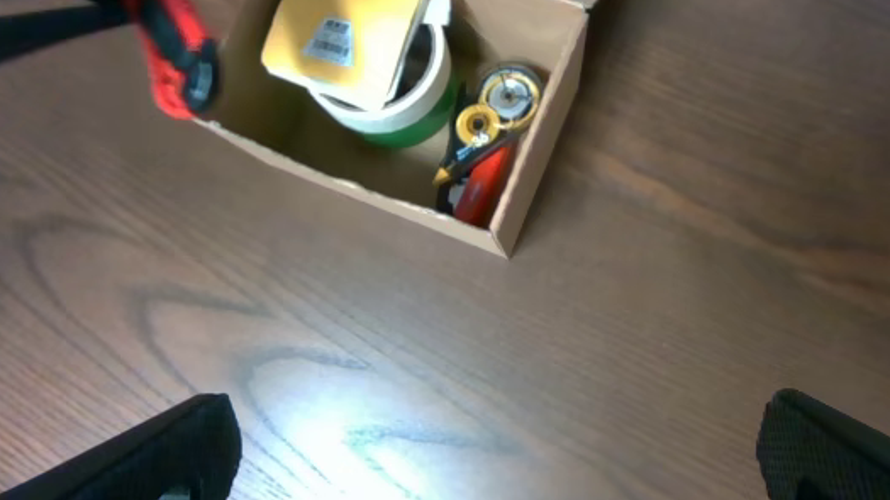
The tape roll at column 404, row 124 is on the left or the right of the end effector? Left.
depth of the tape roll at column 404, row 124
[mm] Around 340 millimetres.
